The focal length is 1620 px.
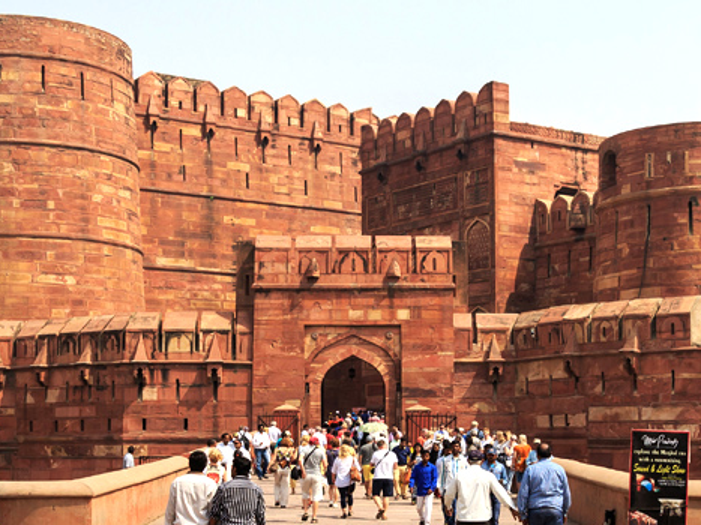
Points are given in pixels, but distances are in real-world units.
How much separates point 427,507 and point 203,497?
530 cm

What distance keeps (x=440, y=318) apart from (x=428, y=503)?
11.4 meters

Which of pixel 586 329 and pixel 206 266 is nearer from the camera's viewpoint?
pixel 586 329

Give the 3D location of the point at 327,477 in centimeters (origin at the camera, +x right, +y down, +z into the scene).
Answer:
(-28, 267, 2006)

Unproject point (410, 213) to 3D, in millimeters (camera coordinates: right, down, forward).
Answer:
(1259, -1024, 34030)

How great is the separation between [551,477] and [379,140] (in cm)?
2519

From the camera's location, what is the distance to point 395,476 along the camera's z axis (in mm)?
19639

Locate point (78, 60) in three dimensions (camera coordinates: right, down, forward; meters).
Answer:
(-5.13, -3.81, 30.49)

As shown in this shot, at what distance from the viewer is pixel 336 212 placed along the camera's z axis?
37813 millimetres

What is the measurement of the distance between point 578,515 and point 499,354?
10.5 m

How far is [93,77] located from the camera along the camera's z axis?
3082cm

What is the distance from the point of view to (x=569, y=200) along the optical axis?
30.9 metres

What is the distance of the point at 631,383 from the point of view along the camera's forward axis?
78.8 feet

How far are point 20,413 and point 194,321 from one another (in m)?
3.86

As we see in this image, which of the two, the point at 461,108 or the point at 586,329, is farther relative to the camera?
the point at 461,108

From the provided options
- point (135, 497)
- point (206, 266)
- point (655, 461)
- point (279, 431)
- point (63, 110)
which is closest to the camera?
point (655, 461)

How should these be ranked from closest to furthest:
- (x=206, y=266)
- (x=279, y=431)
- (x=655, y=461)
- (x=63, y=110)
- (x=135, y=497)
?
(x=655, y=461), (x=135, y=497), (x=279, y=431), (x=63, y=110), (x=206, y=266)

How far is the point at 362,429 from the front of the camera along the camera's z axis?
20.2 metres

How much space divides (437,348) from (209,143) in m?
12.3

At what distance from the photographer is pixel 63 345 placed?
86.9 ft

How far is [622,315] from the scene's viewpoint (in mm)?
24206

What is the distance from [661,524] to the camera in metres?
11.5
